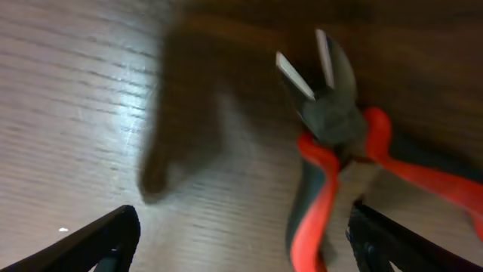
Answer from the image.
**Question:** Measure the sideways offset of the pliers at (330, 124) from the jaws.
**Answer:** 2.4 cm to the right

